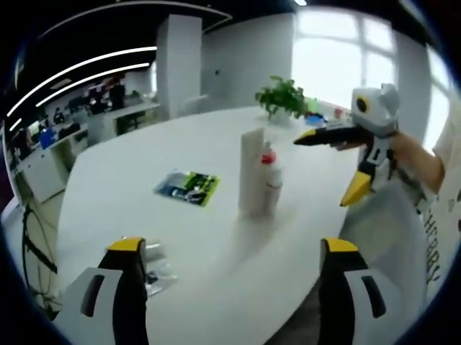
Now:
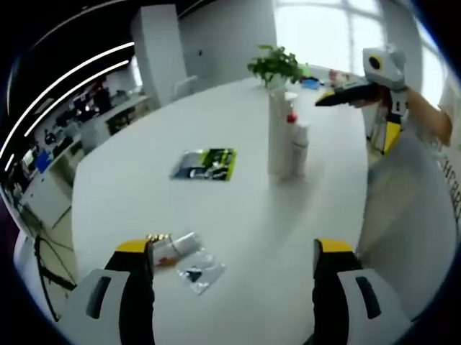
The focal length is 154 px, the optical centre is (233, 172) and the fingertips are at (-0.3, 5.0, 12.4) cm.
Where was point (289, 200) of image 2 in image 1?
[254, 236]
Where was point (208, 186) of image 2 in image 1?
[184, 208]
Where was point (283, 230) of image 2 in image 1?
[240, 261]
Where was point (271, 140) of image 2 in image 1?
[243, 178]
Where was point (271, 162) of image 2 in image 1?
[241, 198]
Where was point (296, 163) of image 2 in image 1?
[267, 202]
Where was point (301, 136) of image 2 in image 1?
[273, 177]
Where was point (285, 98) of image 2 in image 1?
[266, 139]
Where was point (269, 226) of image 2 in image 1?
[227, 255]
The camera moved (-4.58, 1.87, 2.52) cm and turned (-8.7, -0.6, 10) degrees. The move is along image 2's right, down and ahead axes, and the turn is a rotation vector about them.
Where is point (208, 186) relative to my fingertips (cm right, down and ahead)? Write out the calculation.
In image 1: (184, 208)
Lens distortion: too large to triangulate
Depth ≈ 32.6 cm
Right of the camera ≈ -5.5 cm
Down from the camera ≈ 3.1 cm
From the fingertips = (right, down, depth) - fingertips = (-5.5, 3.1, 32.6) - (-0.3, 5.0, 12.4) = (-5.2, -1.9, 20.2) cm
Would closing now pinch that exact spot? no
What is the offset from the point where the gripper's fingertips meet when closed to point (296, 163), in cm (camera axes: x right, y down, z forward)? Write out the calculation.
In image 1: (267, 202)
Lens distortion: too large to triangulate
Depth ≈ 28.7 cm
Right of the camera ≈ 12.4 cm
Down from the camera ≈ -1.7 cm
From the fingertips = (right, down, depth) - fingertips = (12.4, -1.7, 28.7) - (-0.3, 5.0, 12.4) = (12.7, -6.7, 16.3) cm
Would closing now pinch that exact spot? no
